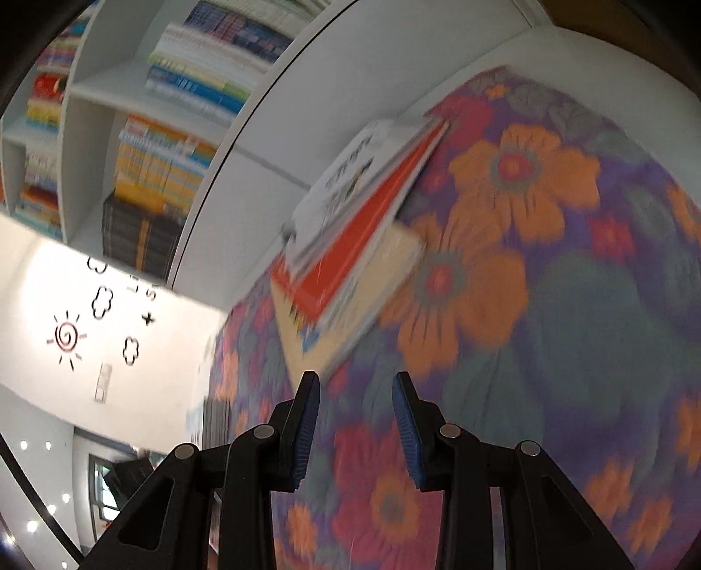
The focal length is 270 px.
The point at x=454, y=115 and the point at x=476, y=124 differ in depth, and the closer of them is the point at x=476, y=124.
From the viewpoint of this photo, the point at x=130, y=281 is 144.6 centimeters away.
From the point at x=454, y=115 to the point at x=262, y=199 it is 35.5 centimeters.
